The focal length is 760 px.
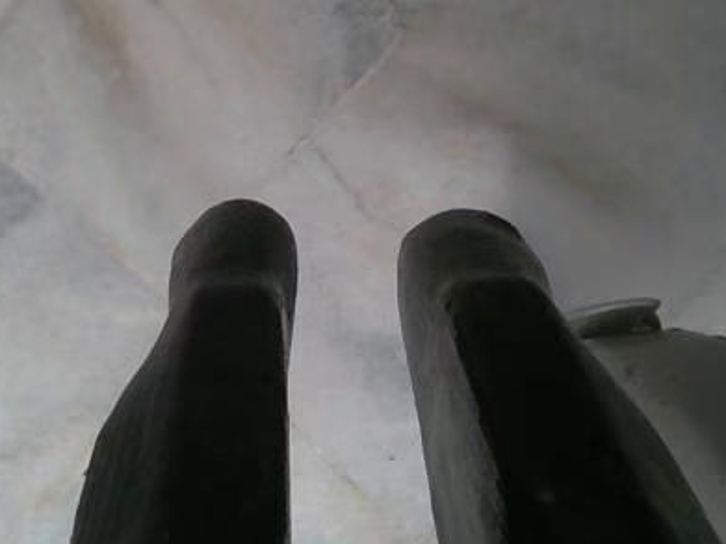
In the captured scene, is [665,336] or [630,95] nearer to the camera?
[665,336]

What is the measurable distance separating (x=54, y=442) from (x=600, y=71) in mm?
561

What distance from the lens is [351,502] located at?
670 mm

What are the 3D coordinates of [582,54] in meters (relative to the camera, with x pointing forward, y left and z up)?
(0.613, -0.173, 0.173)

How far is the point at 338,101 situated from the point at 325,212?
0.303ft

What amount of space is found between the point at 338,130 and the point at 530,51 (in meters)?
0.166

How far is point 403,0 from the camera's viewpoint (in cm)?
61.3

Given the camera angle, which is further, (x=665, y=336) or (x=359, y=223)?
(x=359, y=223)

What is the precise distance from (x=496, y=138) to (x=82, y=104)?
34.8 centimetres

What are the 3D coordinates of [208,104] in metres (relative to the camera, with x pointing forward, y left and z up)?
(0.624, 0.129, 0.140)

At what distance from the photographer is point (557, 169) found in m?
0.623

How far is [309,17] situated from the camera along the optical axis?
614 millimetres

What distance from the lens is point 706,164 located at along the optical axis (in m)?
0.618

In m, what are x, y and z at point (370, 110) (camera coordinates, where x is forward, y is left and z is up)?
(0.621, -0.006, 0.132)

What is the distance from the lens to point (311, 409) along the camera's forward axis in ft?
2.163

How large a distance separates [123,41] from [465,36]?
0.285m

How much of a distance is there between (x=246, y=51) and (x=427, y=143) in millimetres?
169

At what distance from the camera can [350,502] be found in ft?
2.197

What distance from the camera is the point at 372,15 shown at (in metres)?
0.613

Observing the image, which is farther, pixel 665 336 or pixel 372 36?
pixel 372 36

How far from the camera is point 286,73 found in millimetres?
619
